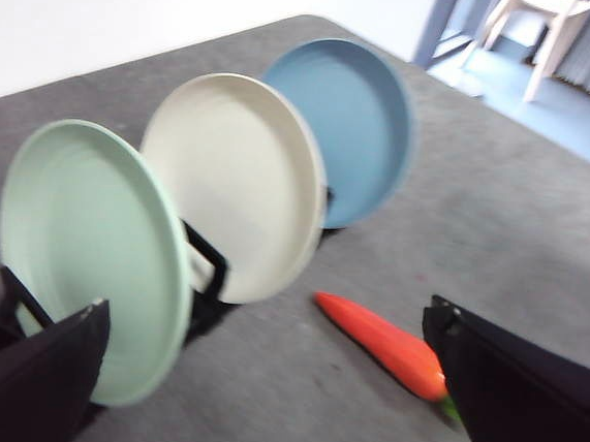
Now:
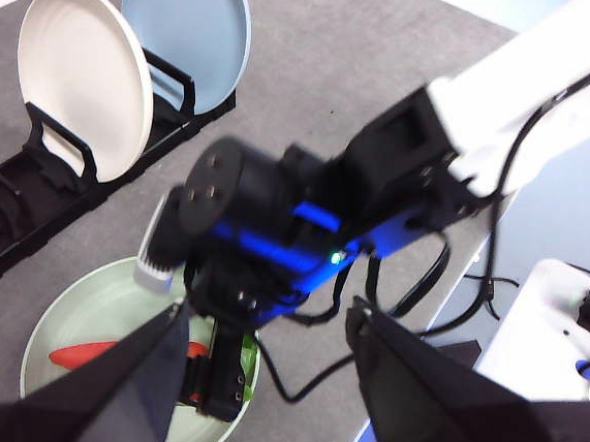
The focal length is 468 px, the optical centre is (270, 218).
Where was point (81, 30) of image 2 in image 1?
[232, 126]
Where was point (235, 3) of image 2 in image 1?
[394, 119]
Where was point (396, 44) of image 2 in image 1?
[506, 174]
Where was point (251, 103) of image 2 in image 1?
[367, 219]
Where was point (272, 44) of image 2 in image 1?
hidden
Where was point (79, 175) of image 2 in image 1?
[189, 286]
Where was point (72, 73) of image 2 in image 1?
[206, 170]
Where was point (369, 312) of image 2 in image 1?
on the gripper
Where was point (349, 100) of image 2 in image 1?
[472, 230]
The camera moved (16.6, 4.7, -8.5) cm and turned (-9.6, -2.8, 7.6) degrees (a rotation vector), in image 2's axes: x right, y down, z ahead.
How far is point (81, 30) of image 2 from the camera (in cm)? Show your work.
Same point in image 1: (232, 126)
Lens distortion: small
With the camera's turn undone = (232, 126) rotated by (9.6, 2.8, -7.6) degrees = (236, 46)
Parallax in x = 236 - 81 = 155 px
Pixels from centre = 236 - 270 = -34 px
Depth = (focal length * move right - pixels from centre * move ahead) / parallax = (468 * 16.6 - (-34) * (-8.5)) / 155 = (7768.8 - 289) / 155 = 7479.8 / 155 = 48.3 cm
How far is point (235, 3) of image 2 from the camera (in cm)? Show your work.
Same point in image 1: (394, 119)
Lens distortion: small
With the camera's turn undone = (394, 119) rotated by (9.6, 2.8, -7.6) degrees = (406, 13)
Parallax in x = 406 - 235 = 171 px
Pixels from centre = 406 - 270 = 136 px
Depth = (focal length * move right - pixels from centre * move ahead) / parallax = (468 * 16.6 - 136 * (-8.5)) / 171 = (7768.8 - (-1156)) / 171 = 8924.8 / 171 = 52.2 cm
